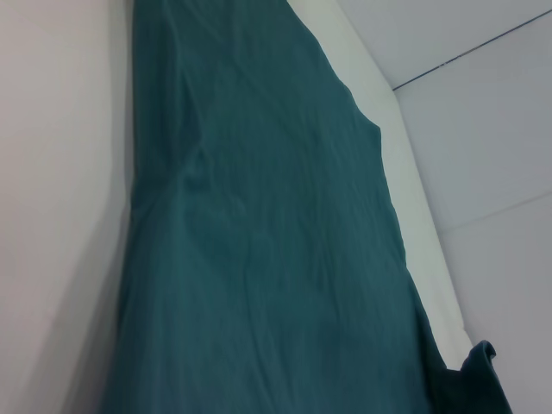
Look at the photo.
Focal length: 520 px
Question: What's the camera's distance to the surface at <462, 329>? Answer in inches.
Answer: 34.1 inches.

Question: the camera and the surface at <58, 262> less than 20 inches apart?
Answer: Yes.

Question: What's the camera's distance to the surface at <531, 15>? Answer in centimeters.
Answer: 104.3 centimeters.

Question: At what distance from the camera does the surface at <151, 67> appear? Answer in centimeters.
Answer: 31.7 centimeters.

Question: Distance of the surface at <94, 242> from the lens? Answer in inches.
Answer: 9.4 inches.

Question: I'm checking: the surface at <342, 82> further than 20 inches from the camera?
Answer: Yes.

